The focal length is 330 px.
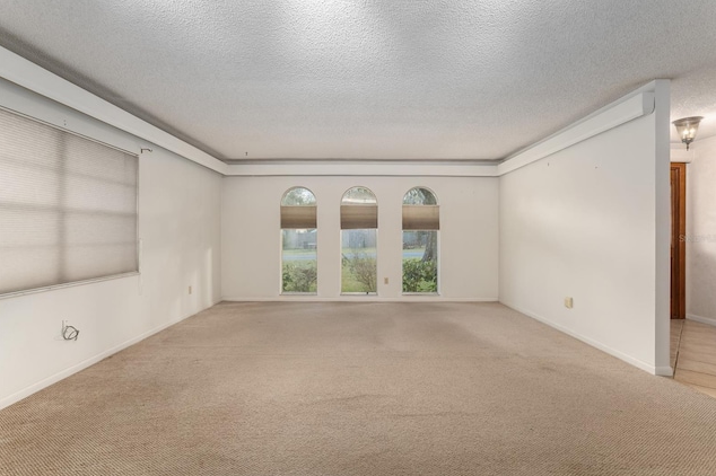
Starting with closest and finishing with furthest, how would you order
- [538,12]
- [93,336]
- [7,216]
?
1. [538,12]
2. [7,216]
3. [93,336]

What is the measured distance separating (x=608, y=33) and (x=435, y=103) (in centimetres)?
161

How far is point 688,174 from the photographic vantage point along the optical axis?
17.3 feet

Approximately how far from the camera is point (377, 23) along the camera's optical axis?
229 centimetres

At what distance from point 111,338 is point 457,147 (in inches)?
216

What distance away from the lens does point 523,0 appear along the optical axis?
2.06m

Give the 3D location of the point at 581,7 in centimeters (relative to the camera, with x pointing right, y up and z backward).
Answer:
(142, 147, -213)

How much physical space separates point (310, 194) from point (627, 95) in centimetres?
514

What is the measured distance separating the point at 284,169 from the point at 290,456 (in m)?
5.45

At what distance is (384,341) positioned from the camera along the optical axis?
418cm

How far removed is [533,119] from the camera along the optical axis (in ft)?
14.0

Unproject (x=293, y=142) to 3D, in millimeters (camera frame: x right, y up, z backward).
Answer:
(-1039, 1524, -5336)

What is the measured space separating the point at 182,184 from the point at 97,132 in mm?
1717

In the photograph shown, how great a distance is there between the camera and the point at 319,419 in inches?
92.7

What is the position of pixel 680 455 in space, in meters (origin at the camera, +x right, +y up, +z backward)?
(1.92, -1.29, -1.99)

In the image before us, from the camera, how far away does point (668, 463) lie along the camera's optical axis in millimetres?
1911

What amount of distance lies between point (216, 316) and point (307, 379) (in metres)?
3.09

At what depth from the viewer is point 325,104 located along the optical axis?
375cm

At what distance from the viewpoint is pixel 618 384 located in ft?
9.65

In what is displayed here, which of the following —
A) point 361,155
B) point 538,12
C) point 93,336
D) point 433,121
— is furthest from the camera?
point 361,155

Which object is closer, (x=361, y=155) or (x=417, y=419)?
(x=417, y=419)

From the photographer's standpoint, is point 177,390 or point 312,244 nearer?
point 177,390

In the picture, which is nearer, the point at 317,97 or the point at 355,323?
the point at 317,97
